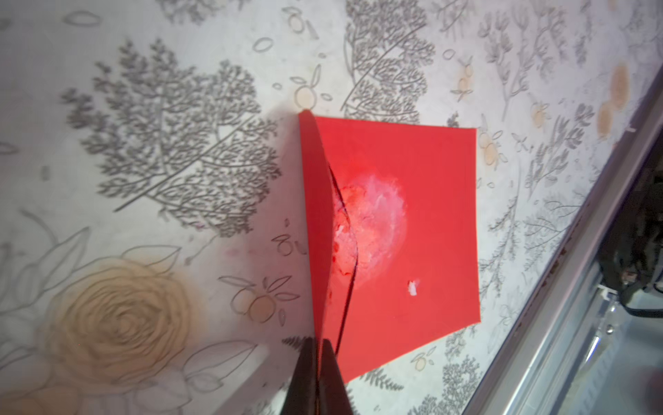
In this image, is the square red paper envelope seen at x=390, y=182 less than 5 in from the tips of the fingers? yes
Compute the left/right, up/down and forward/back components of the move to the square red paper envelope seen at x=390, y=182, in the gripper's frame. right by 1.2 in / up by 2.0 in / forward by 1.6 in
